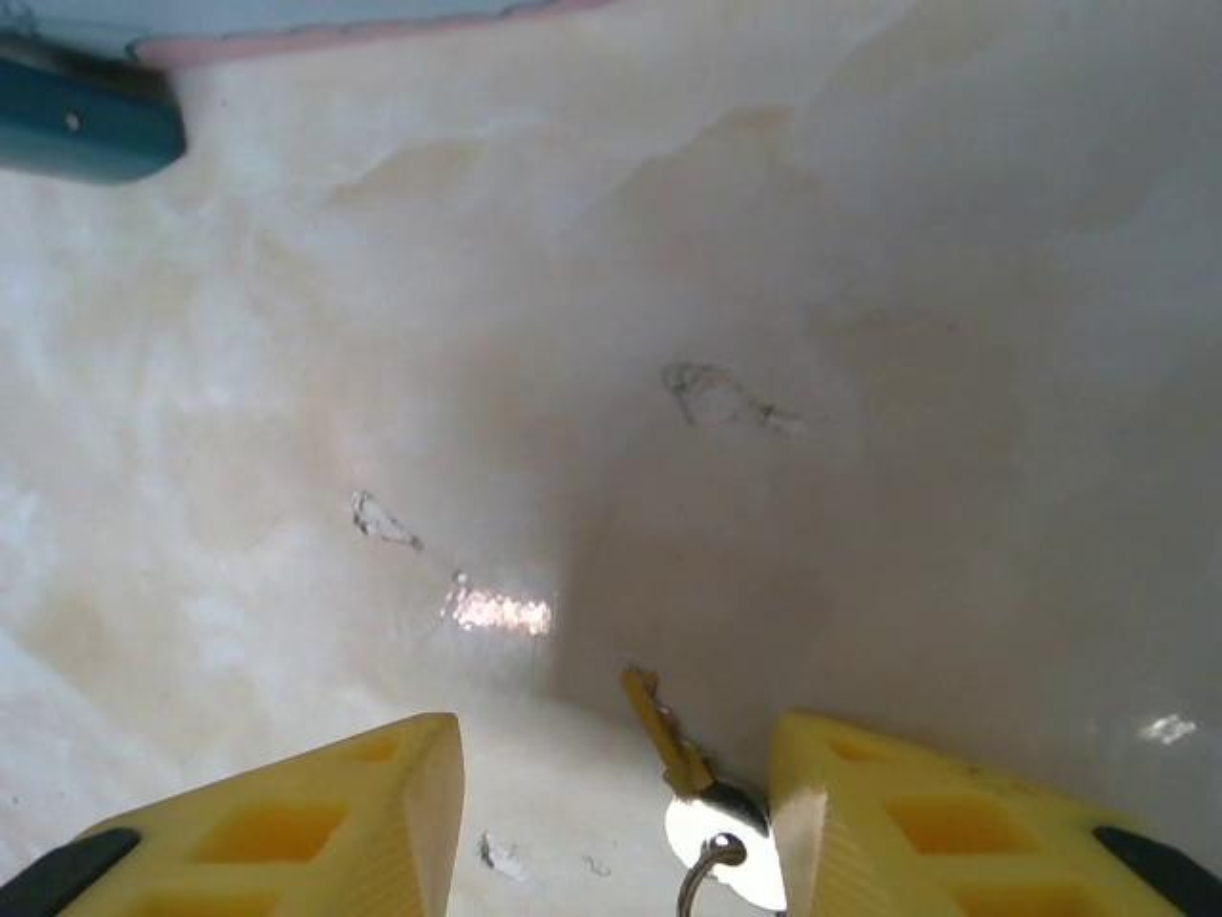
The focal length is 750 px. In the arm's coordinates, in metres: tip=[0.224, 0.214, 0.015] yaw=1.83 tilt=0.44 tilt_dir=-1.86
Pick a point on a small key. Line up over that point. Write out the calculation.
Small key: at (671, 740)
Where the gripper would land: (635, 722)
Offset right in the picture: about 0.005 m
Offset up in the picture: about -0.001 m
Picture right, in the arm's axes = (cos(yaw), sin(yaw)) = (cos(1.83), sin(1.83)) = (-0.256, 0.967)
Picture up, in the arm's axes = (-sin(yaw), cos(yaw)) = (-0.967, -0.256)
Move = offset right * picture right + offset up * picture up = 0.005 * (-0.256, 0.967) + (-0.001) * (-0.967, -0.256) = (0.000, 0.005) m
Goal = tip + move = (0.224, 0.214) + (0.000, 0.005) = (0.224, 0.219) m
Length of the move = sqrt(0.000^2 + 0.005^2) = 0.005 m
Lined up to begin with (within 0.02 m)? 0.005 < 0.02, so yes
